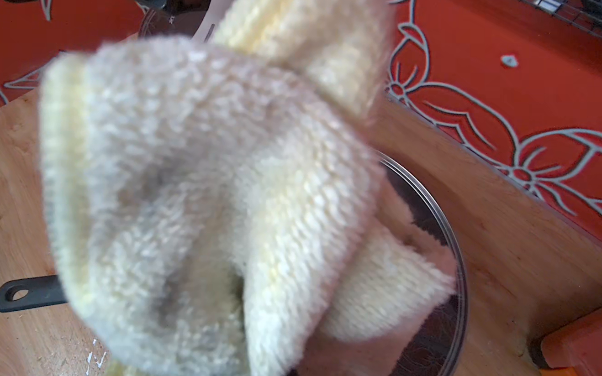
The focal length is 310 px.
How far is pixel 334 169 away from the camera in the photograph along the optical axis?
0.196 ft

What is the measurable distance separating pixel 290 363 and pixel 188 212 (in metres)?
0.037

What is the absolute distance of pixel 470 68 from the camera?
0.492 meters

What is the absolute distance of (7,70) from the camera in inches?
19.93

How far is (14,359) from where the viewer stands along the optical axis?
334 mm

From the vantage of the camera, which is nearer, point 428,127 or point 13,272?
point 13,272

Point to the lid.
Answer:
(430, 350)

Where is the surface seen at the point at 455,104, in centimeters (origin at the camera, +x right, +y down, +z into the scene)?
(24.6, -12.9, 53.9)

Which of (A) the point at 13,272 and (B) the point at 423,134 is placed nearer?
(A) the point at 13,272

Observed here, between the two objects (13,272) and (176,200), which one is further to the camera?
(13,272)

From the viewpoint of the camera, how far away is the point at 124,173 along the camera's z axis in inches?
1.94

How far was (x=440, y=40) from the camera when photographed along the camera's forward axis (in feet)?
1.627

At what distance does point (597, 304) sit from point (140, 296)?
1.891 feet

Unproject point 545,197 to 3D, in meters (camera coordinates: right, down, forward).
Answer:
(0.367, 0.012, 0.532)

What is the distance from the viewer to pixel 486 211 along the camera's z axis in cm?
50.1

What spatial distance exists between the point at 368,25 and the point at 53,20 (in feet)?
2.387

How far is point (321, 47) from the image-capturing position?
0.204 ft

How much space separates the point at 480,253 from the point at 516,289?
2.16 inches
